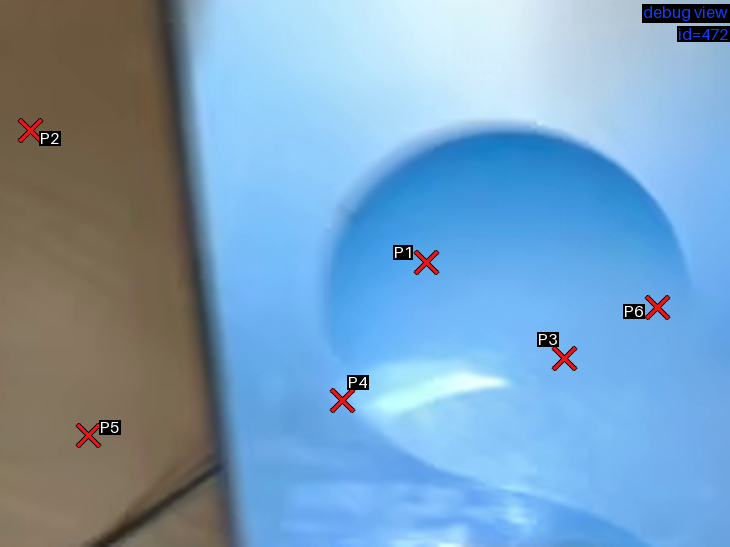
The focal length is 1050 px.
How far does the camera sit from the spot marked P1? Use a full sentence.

From where the picture was taken, the spot marked P1 is about 12.7 cm away.

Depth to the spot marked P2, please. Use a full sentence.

Measured from the camera, the spot marked P2 is 18.3 cm away.

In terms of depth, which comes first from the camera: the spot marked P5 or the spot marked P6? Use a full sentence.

Out of the spot marked P5 and the spot marked P6, closest to the camera is the spot marked P6.

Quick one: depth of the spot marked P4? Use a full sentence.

From the look of it, the spot marked P4 is 13.4 cm from the camera.

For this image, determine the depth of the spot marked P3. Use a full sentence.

Measured from the camera, the spot marked P3 is 12.9 cm away.

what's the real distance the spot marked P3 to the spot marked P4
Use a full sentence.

The spot marked P4 lies at a distance from the spot marked P3 of about 2.9 cm.

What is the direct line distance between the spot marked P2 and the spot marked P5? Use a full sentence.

The spot marked P2 and the spot marked P5 are 12.3 cm apart.

